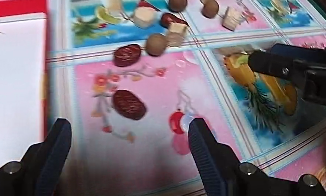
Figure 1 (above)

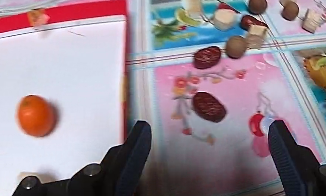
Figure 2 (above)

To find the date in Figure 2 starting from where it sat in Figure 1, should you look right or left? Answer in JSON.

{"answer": "right"}

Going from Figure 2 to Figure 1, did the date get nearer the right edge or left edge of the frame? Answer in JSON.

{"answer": "left edge"}

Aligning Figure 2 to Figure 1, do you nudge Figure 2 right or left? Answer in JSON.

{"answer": "left"}

